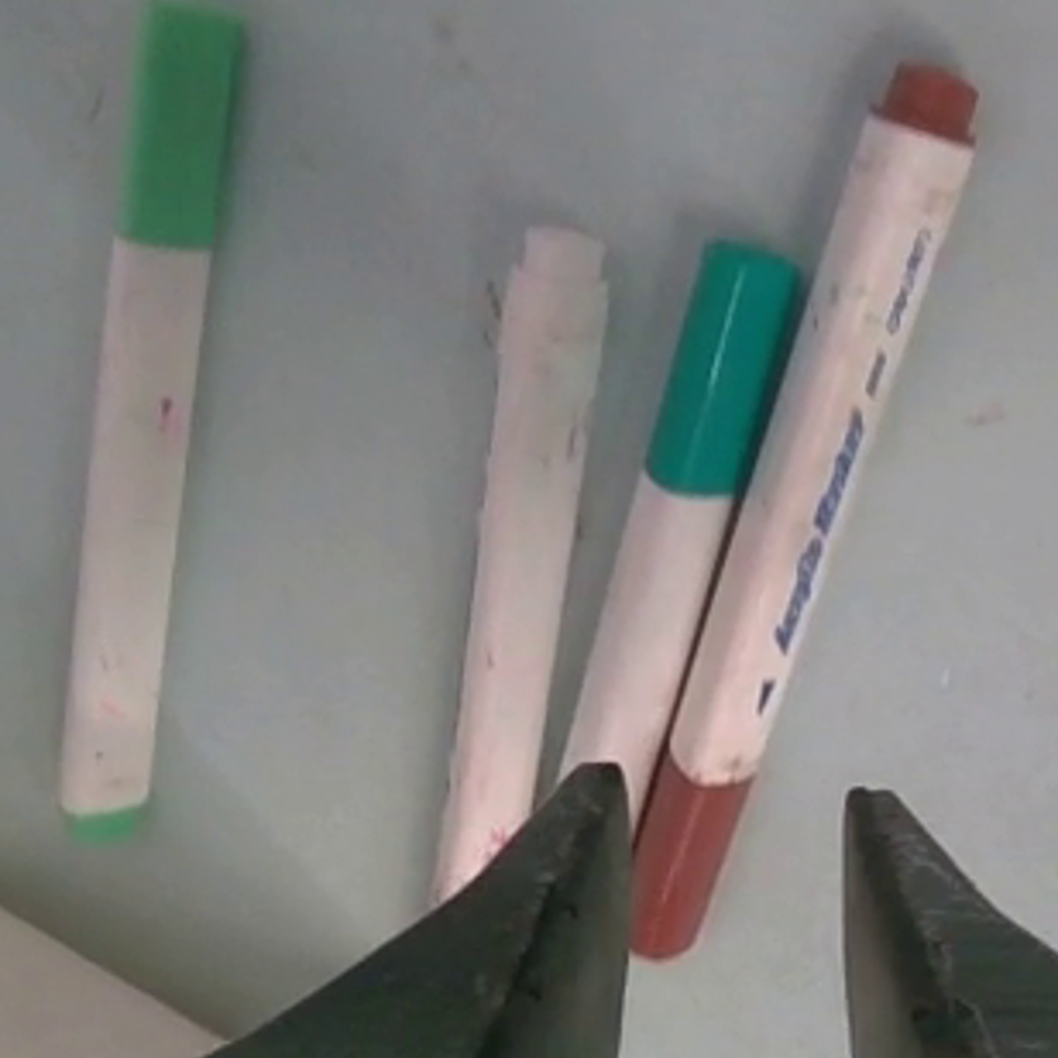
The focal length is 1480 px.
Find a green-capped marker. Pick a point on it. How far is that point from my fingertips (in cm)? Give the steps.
Where the fingertips would meet: pixel (727, 811), depth ≈ 14.9 cm
Green-capped marker: pixel (173, 180), depth ≈ 19.0 cm
Forward = object depth − fingertip depth = 19.0 − 14.9 = 4.1 cm
Right of the fingertips ≈ -7.2 cm
Down from the fingertips ≈ -7.7 cm
Straight-line distance = √(forward² + right² + down²) = √(4.1² + (-7.2)² + (-7.7)²) = 11.3 cm
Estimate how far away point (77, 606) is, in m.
0.214
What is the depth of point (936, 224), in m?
0.172
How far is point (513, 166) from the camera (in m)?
0.188
